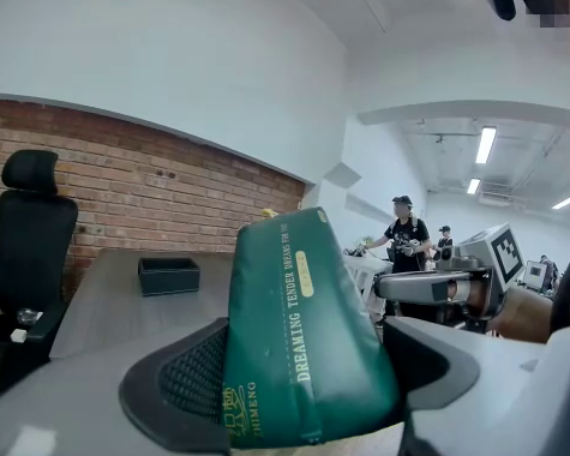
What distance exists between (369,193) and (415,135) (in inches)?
68.95

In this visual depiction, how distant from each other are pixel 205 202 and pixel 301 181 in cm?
84.3

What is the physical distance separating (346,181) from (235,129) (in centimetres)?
105.6

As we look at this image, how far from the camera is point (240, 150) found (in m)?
1.059

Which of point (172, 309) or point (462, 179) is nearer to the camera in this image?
point (172, 309)

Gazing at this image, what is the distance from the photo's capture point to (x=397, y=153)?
103.61 inches

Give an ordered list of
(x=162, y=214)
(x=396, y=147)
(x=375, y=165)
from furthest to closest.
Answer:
(x=396, y=147) > (x=375, y=165) > (x=162, y=214)

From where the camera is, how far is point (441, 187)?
408.8cm

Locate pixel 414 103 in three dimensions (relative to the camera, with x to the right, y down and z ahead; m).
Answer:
(0.927, -0.941, 0.995)

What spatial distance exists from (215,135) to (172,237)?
640 mm

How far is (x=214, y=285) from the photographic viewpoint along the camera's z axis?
28.61 inches

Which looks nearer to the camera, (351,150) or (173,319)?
(173,319)

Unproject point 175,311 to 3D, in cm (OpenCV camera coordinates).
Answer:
(-33.4, 24.6, 47.9)

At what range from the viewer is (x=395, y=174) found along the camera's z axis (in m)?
2.663

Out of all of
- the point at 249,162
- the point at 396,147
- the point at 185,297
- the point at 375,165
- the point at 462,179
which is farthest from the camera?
the point at 462,179

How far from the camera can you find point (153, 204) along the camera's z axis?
36.02 inches

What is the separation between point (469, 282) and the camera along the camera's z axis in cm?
13.6

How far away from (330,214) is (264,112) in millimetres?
991

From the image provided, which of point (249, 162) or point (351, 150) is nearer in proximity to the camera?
point (249, 162)

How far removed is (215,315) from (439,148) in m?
4.167

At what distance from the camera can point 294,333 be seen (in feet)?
0.234

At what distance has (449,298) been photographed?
5.52 inches

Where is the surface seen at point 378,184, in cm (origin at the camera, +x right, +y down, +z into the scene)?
(130.3, -63.2, 231.3)
